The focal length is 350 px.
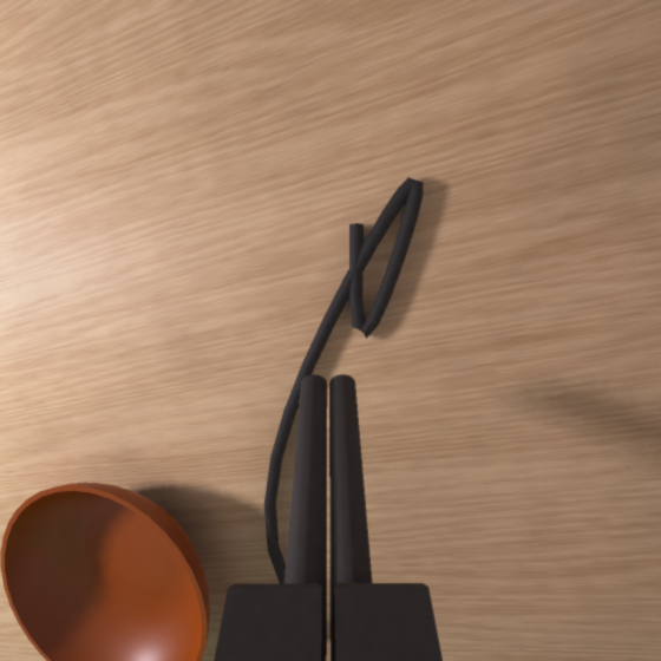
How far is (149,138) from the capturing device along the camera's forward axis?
183 millimetres

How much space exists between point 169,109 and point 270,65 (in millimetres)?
57

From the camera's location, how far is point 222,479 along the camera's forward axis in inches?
8.06

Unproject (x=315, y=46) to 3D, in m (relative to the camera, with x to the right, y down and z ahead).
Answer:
(-0.007, -0.129, 0.159)

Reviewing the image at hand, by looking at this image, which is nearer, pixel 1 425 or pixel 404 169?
pixel 404 169

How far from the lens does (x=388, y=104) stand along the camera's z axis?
0.514 feet

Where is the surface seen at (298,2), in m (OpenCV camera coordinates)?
(-0.015, -0.147, 0.158)

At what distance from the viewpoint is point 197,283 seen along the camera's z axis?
0.621 ft

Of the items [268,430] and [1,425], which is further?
[1,425]

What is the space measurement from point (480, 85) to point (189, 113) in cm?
13.7

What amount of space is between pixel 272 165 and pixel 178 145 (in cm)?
5.2

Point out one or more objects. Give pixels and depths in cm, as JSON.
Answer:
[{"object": "bowl", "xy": [104, 577], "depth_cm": 23.1}]

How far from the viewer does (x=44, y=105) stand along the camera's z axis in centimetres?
19.3

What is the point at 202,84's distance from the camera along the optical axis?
0.173 meters

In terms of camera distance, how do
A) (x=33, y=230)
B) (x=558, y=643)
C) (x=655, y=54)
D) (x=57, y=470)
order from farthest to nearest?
(x=57, y=470) > (x=33, y=230) > (x=558, y=643) > (x=655, y=54)

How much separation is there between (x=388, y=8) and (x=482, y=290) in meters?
0.128

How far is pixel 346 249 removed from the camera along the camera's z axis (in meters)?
0.170

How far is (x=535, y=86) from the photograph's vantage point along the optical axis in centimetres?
14.4
